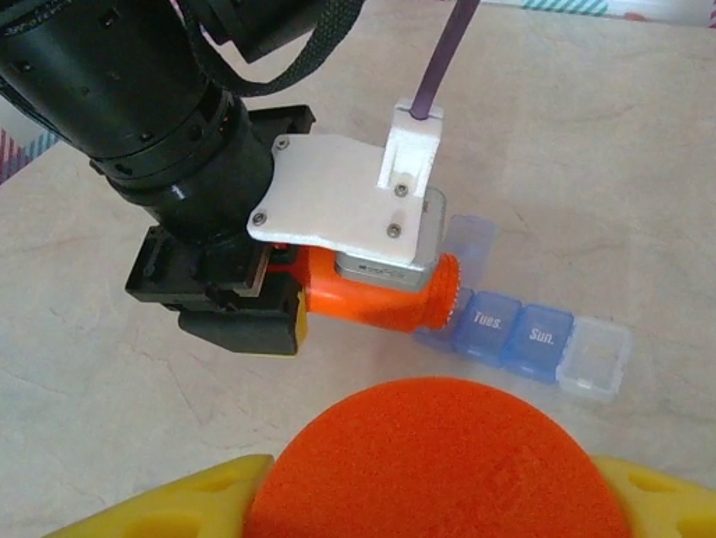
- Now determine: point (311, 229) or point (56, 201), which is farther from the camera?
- Point (56, 201)
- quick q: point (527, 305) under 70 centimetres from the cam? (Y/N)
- Y
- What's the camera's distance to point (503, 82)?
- 47.4 centimetres
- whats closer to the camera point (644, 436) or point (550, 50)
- Point (644, 436)
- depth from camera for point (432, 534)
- 6.3 centimetres
